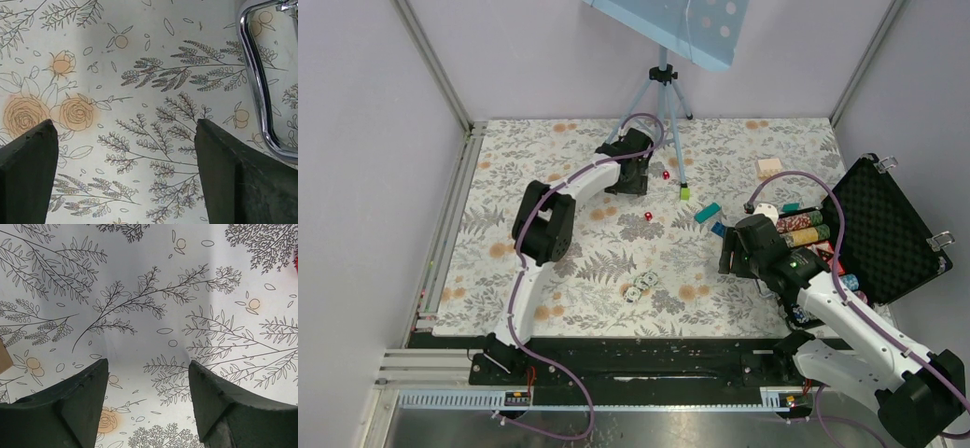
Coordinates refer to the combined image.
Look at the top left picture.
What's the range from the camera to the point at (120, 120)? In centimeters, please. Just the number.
25.9
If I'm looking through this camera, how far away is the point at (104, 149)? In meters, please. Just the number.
0.267
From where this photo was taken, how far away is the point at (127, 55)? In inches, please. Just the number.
9.6
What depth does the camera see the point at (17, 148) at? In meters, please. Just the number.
0.106
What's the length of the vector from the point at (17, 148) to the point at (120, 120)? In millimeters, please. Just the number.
154
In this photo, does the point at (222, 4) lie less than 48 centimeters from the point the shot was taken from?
yes
